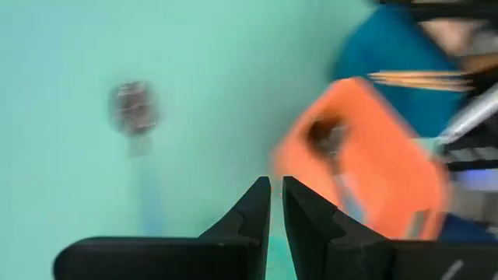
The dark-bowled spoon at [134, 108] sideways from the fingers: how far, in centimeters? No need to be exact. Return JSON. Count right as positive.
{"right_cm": -14}

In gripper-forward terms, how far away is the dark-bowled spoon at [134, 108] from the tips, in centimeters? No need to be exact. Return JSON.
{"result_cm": 17}

